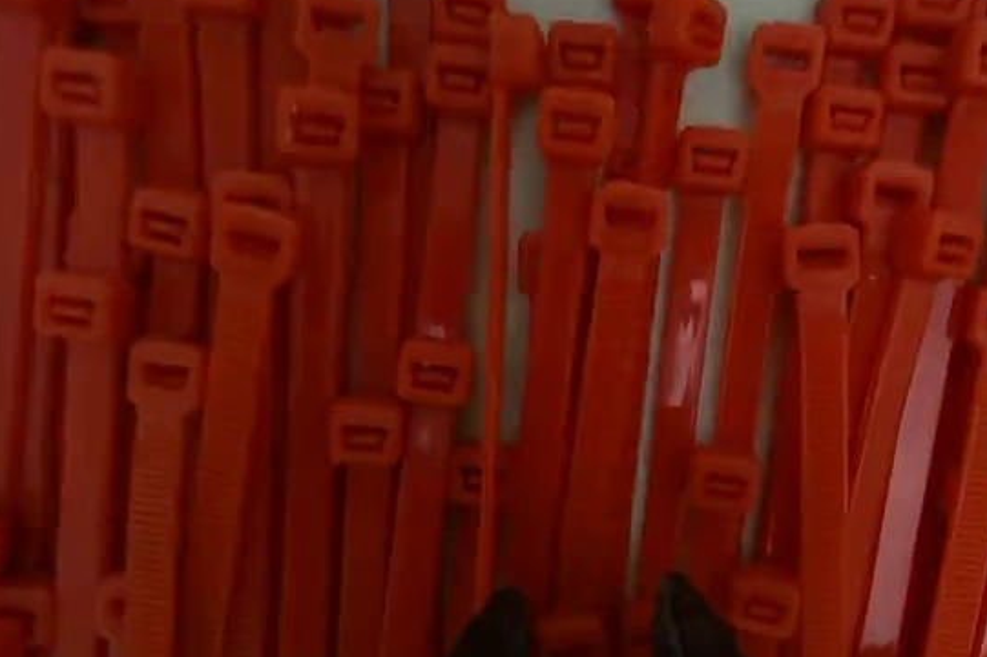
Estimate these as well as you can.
A vertical line starts at the photo's centre and slides sideways. To cross the strip before reaching a side edge, which way should it slide, left or right?
=> left
If this photo were printed as a transparency, would the strip appear on the right or left when viewed face-up?
=> left
